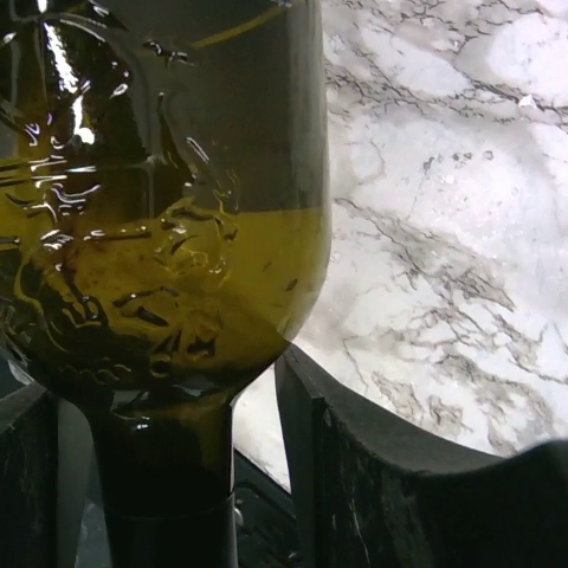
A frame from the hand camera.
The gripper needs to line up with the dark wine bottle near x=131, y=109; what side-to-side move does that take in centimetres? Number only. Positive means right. -0.7
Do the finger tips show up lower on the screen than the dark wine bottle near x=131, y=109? yes
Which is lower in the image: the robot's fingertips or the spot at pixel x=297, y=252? the robot's fingertips
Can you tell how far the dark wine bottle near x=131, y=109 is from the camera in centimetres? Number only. 7.7
